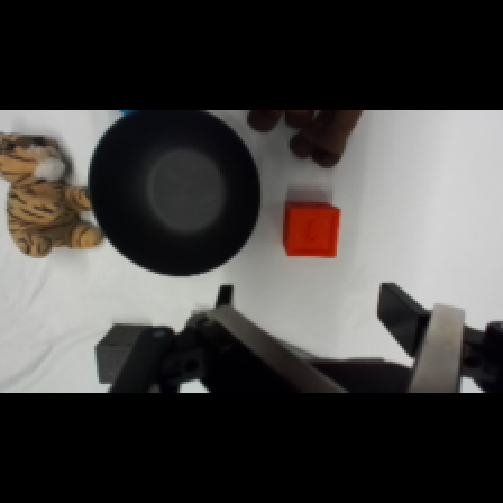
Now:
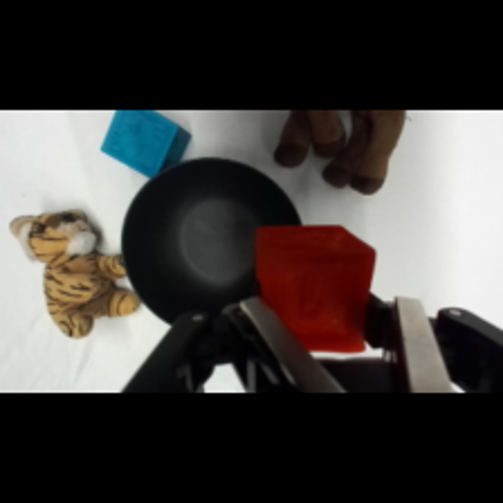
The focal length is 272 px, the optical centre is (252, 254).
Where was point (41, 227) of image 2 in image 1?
[10, 146]
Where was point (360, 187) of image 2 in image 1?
[320, 160]
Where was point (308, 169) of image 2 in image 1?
[277, 137]
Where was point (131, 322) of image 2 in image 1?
[90, 255]
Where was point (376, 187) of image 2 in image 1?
[333, 162]
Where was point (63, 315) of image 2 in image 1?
[23, 233]
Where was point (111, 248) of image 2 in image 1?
[79, 180]
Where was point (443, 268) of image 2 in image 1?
[381, 248]
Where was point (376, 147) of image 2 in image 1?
[337, 124]
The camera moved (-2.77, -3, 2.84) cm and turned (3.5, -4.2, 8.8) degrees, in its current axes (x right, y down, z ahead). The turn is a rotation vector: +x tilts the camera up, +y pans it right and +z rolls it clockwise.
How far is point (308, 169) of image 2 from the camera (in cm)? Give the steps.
Match in image 1: (277, 137)
Lens distortion: small
Corrected for the turn = (277, 137) rotated by (-3.5, 4.2, -8.8) degrees = (280, 152)
Parallax in x = 280 - 308 = -28 px
Pixels from centre = 280 - 252 = 28 px
Depth = (focal length * move right - pixels from centre * move ahead) / parallax = (272 * (-2.77) - 28 * 2.84) / (-28) = (-753.44 - 79.52) / (-28) = -832.96 / (-28) = 29.7 cm
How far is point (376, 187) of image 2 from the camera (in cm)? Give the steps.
Match in image 1: (333, 162)
Lens distortion: small
Corrected for the turn = (333, 162) rotated by (-3.5, 4.2, -8.8) degrees = (339, 165)
Parallax in x = 339 - 376 = -37 px
Pixels from centre = 339 - 252 = 87 px
Depth = (focal length * move right - pixels from centre * move ahead) / parallax = (272 * (-2.77) - 87 * 2.84) / (-37) = (-753.44 - 247.08) / (-37) = -1000.52 / (-37) = 27.0 cm
